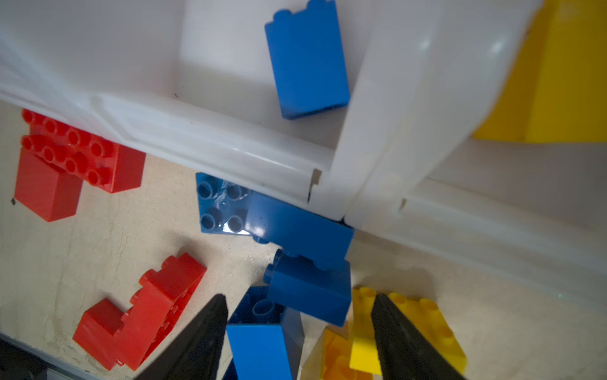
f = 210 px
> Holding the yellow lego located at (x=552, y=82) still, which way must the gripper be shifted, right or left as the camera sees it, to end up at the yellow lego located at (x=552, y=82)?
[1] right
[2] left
1
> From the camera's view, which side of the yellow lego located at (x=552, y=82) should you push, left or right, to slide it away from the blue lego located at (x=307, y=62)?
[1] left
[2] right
1
